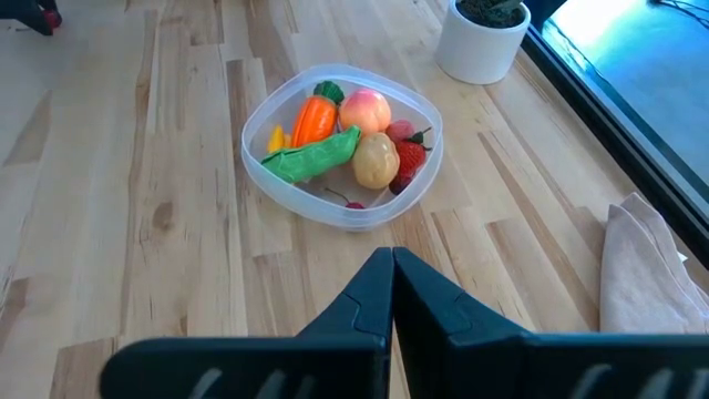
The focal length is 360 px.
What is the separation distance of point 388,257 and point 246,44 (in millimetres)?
480

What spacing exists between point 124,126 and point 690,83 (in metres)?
2.173

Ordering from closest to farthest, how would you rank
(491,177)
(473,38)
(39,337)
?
(39,337), (491,177), (473,38)

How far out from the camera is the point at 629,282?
31.1 centimetres

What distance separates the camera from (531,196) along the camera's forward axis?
37.9 cm

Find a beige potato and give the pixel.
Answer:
(376,159)

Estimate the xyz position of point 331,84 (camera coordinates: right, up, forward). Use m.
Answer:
(-0.029, 0.125, 0.381)

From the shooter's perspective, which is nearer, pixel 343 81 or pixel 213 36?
pixel 343 81

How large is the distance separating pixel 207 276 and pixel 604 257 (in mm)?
356

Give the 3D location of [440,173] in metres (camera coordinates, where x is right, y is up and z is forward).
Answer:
(0.087, 0.031, 0.386)

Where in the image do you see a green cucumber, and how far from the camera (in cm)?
[311, 157], 33.7 cm

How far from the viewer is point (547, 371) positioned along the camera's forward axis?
0.035 metres

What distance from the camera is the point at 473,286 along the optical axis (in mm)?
315

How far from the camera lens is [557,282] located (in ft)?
1.064

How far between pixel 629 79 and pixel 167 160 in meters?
1.917

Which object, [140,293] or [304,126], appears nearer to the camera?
[140,293]

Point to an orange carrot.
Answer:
(314,116)

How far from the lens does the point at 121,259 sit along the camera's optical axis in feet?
0.987

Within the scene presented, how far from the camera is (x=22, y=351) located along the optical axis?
257 mm

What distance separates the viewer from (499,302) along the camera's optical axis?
30.9cm

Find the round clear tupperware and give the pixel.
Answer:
(257,167)
